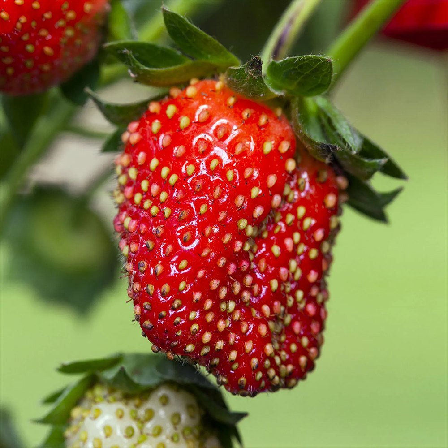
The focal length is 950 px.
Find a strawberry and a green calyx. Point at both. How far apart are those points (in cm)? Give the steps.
Strawberry: at (236, 204), depth ≈ 11.4 cm
Green calyx: at (264, 86), depth ≈ 11.7 cm
Gap in the image plane ≈ 1.5 cm
Depth gap = 11.7 - 11.4 = 0.3 cm
Total distance = √(gap in the image plane² + depth gap²) = √(1.5² + 0.3²) = 1.5 cm
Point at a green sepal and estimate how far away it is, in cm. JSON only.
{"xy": [167, 72], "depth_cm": 12.2}
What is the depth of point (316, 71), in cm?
11.8
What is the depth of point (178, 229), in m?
0.11
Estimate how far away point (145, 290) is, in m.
0.11
